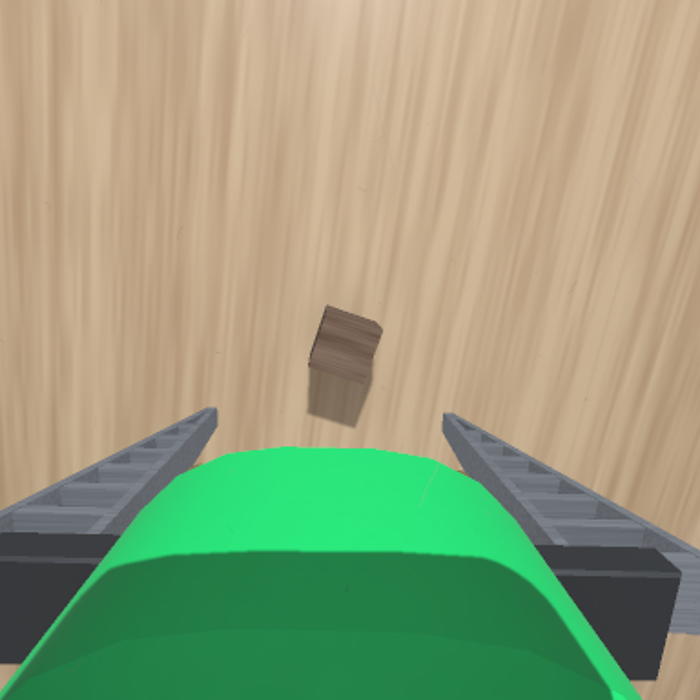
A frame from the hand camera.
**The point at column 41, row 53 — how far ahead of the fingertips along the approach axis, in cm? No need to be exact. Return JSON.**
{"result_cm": 3}

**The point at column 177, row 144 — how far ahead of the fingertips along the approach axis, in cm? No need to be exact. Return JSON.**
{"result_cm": 3}

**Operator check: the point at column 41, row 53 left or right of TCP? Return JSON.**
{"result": "left"}

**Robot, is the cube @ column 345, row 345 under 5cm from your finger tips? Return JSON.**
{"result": true}

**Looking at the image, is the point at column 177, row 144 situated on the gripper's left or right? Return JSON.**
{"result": "left"}

